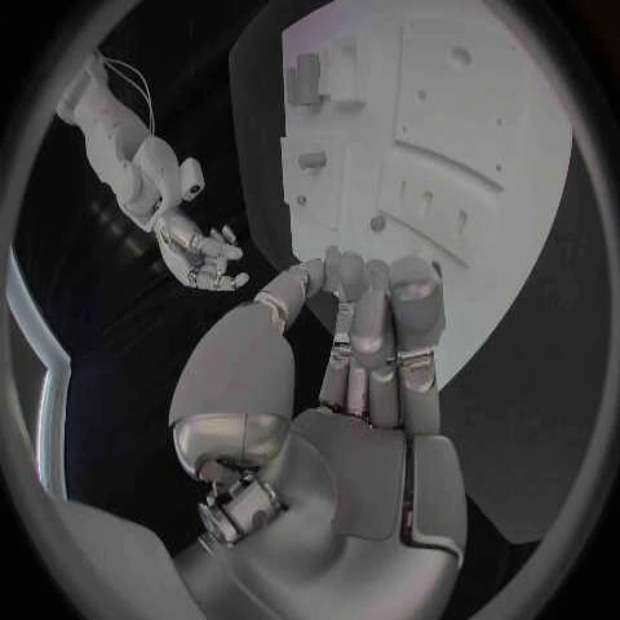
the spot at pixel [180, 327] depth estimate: 0.855 m
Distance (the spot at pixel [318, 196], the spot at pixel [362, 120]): 0.115 m
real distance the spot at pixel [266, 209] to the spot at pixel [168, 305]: 0.998 m
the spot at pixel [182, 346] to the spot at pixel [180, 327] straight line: 0.116 m
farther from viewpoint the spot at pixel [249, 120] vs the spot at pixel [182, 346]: the spot at pixel [182, 346]
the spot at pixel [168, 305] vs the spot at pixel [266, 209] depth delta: 0.488 m
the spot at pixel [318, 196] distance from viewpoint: 0.249 m
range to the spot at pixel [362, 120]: 0.148 m
